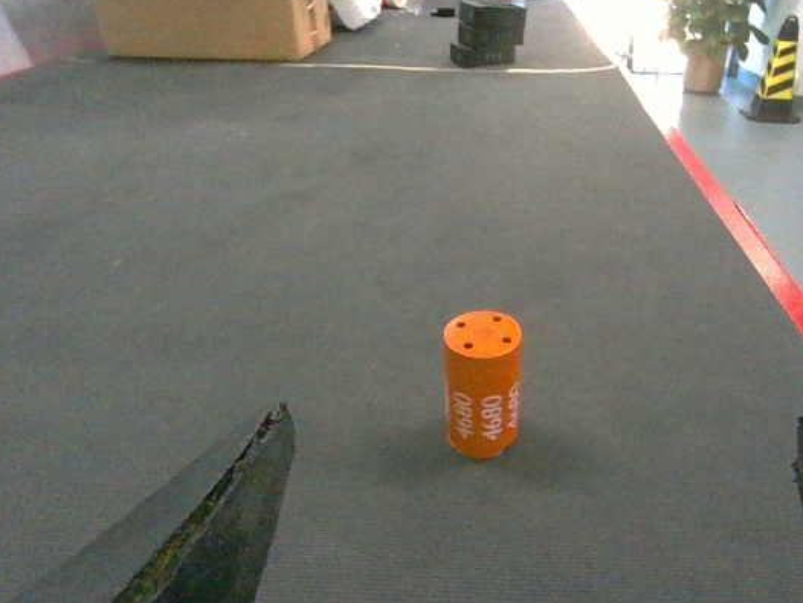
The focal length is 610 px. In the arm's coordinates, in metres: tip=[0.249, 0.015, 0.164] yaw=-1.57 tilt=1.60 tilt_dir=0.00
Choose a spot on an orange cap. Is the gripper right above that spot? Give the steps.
Orange cap: at (483, 386)
Where the gripper would land: below the image
Offset right in the image ≈ -0.011 m
Offset up in the image ≈ 0.196 m
Image right, in the arm's axes = (cos(yaw), sin(yaw)) = (cos(-1.57), sin(-1.57)) = (0.001, -1.000)
Image up, in the arm's axes = (-sin(yaw), cos(yaw)) = (1.000, 0.001)
Move = offset right × image right + offset up × image up = -0.011 × (0.001, -1.000) + 0.196 × (1.000, 0.001) = (0.196, 0.011) m
Goal = tip + move = (0.249, 0.015) + (0.196, 0.011) = (0.445, 0.026) m
Distance to move = √(0.196² + 0.011²) = 0.196 m
Lined up (within 0.02 m)? 0.196 ≥ 0.02, so no
